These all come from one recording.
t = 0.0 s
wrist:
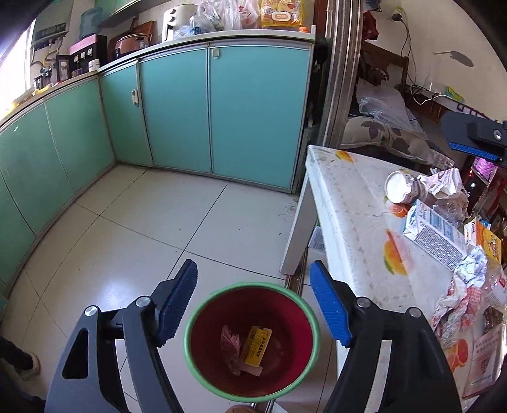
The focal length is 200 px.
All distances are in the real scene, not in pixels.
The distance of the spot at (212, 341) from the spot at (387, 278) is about 0.374 meters.
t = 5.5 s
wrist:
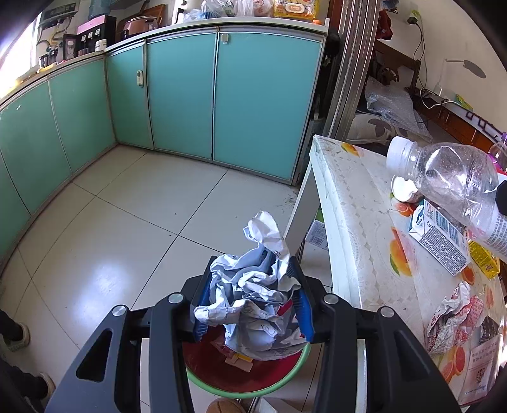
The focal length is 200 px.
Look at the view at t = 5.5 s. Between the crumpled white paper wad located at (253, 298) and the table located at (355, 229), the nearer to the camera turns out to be the crumpled white paper wad.
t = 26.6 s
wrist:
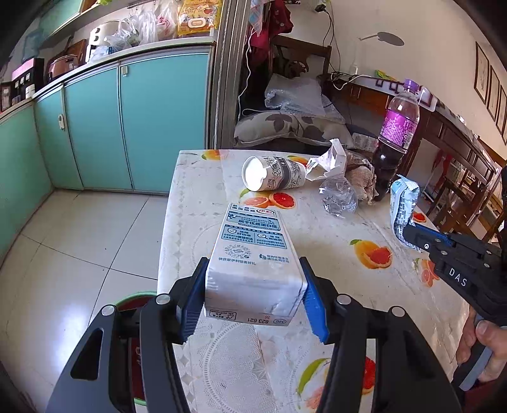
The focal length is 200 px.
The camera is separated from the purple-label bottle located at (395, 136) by 0.248 meters.
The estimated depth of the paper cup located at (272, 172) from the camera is 0.269 meters.
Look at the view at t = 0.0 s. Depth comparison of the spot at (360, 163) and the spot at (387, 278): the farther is the spot at (360, 163).
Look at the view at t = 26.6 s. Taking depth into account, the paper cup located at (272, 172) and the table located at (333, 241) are 0.124 meters apart.
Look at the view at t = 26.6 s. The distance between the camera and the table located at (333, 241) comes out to 0.233 meters.
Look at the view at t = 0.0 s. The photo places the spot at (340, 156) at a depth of 0.352 meters.
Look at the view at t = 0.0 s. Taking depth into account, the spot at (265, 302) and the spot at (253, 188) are 0.696 meters apart.
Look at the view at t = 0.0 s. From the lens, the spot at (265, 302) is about 0.405 meters away.
